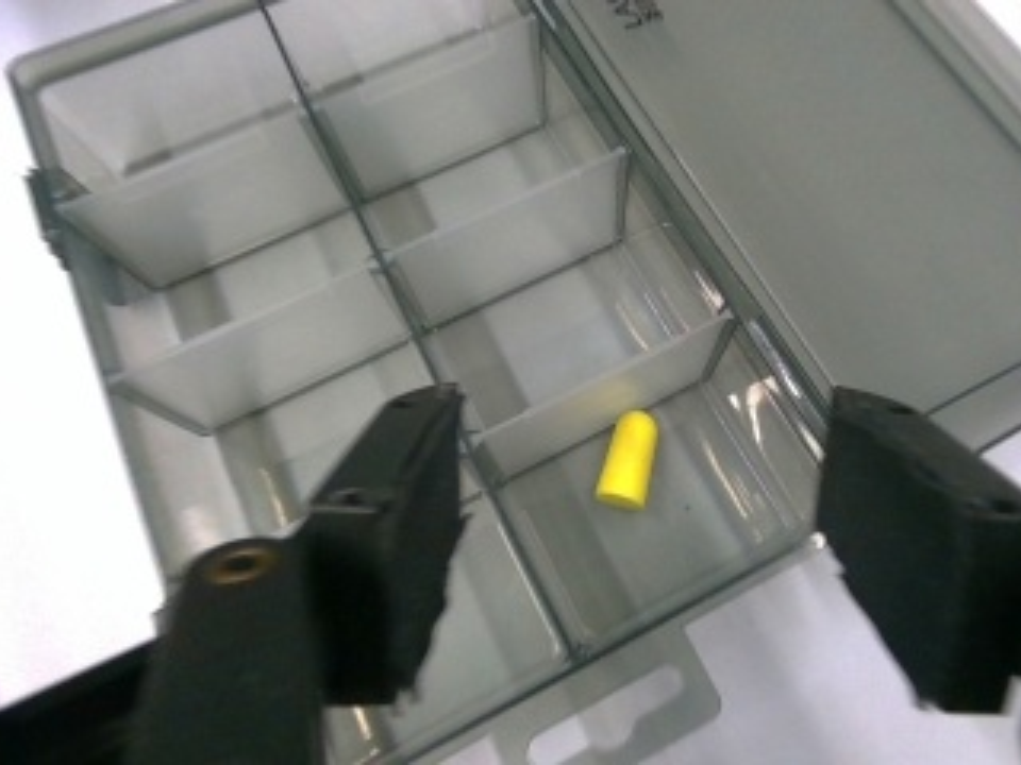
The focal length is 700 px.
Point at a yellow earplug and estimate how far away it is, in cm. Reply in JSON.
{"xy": [626, 466], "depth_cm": 16.9}
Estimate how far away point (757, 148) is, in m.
0.20
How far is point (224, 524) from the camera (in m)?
0.18
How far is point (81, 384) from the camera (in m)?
0.19
